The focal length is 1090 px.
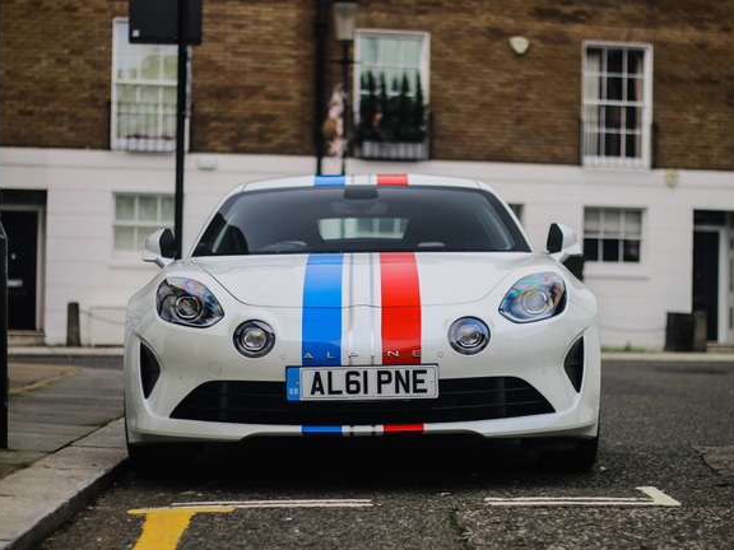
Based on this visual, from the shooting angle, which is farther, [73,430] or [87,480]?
[73,430]

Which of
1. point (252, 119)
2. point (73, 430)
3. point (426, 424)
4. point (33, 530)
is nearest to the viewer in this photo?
point (33, 530)

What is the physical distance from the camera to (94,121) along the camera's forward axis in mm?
18518

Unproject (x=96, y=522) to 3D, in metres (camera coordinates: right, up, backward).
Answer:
(-1.05, -0.96, -4.22)

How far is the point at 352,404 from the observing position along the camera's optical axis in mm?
4485

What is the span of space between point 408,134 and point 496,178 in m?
1.83

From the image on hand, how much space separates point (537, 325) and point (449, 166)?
14812mm

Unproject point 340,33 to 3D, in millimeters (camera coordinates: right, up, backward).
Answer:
(-357, 3302, -14919)

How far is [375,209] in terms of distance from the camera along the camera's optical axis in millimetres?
5984

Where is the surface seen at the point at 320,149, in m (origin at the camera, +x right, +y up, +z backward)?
(-0.76, 2.04, -17.74)

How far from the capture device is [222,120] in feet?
61.5

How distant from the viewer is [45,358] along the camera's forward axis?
1447cm

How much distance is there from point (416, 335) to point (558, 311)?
2.26ft

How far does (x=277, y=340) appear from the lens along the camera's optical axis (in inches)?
178

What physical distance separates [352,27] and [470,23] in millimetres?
4859

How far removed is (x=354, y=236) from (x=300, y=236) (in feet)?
1.39

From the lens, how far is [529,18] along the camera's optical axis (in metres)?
19.5

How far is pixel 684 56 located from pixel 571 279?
16.3 meters

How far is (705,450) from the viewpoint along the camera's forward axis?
604cm

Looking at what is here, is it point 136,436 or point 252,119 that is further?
point 252,119

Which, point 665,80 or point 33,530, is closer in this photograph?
point 33,530

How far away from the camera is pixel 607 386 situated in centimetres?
1064

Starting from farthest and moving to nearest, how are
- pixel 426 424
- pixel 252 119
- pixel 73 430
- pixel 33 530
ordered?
1. pixel 252 119
2. pixel 73 430
3. pixel 426 424
4. pixel 33 530
